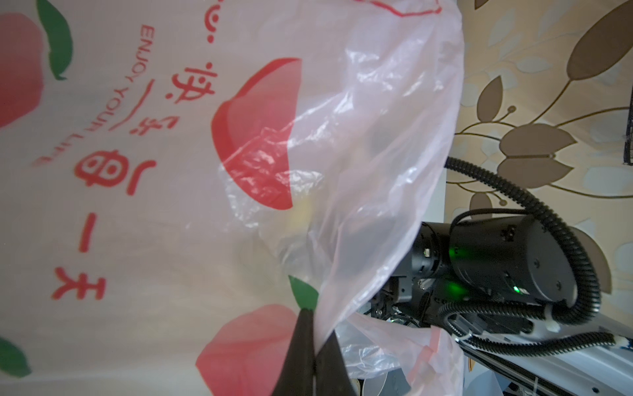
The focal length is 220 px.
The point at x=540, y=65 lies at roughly 0.56 m from the camera.
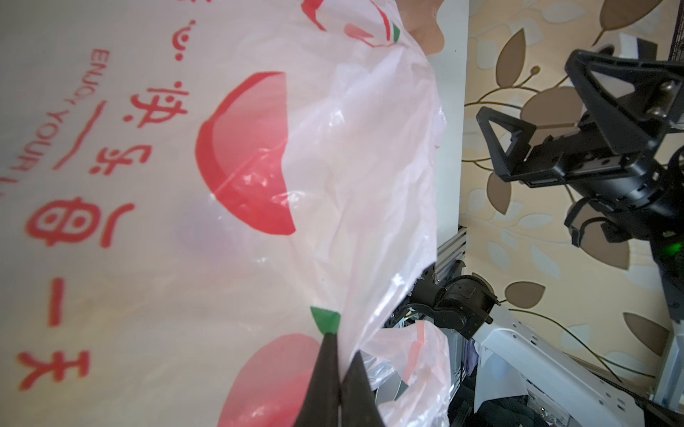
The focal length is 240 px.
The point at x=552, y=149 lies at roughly 0.27 m from the camera.
